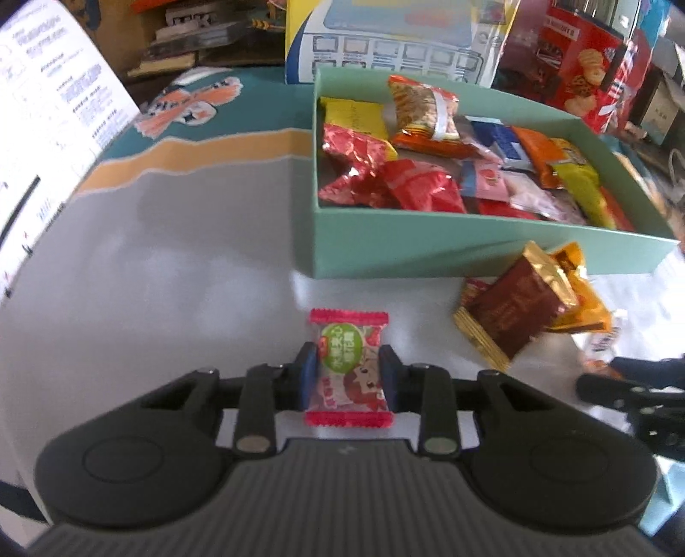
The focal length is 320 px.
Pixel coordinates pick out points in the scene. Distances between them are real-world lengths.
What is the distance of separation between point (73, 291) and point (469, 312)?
28.3 centimetres

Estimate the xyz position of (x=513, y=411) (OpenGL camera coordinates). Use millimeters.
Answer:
(43, -35, -68)

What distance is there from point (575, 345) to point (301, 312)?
19.6cm

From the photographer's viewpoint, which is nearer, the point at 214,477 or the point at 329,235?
the point at 214,477

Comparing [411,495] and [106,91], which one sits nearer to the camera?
[411,495]

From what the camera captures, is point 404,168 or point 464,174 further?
point 464,174

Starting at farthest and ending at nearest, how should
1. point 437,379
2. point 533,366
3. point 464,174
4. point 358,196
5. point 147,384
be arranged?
point 464,174
point 358,196
point 533,366
point 147,384
point 437,379

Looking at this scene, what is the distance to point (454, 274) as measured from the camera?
0.681 ft

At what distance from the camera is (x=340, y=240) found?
0.569ft

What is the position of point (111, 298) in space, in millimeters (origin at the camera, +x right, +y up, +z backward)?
(-162, -16, -177)

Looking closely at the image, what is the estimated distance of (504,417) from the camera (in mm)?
66

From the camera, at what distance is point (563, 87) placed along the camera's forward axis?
0.375 meters

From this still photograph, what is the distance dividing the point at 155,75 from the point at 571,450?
2.193 feet

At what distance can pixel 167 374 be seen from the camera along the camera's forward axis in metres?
0.155

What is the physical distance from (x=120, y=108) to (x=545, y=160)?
55.7 centimetres

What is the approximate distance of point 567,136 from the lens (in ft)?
1.148

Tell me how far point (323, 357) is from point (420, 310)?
0.241 feet

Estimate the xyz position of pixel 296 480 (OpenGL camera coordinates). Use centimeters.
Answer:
(-0.9, -3.8, -5.0)

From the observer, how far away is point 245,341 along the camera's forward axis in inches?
6.76

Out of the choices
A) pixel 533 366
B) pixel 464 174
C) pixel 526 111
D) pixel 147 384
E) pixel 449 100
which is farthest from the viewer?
pixel 526 111

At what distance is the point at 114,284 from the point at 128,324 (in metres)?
0.039

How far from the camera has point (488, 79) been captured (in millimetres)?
383

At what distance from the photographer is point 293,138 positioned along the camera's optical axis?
29.7cm
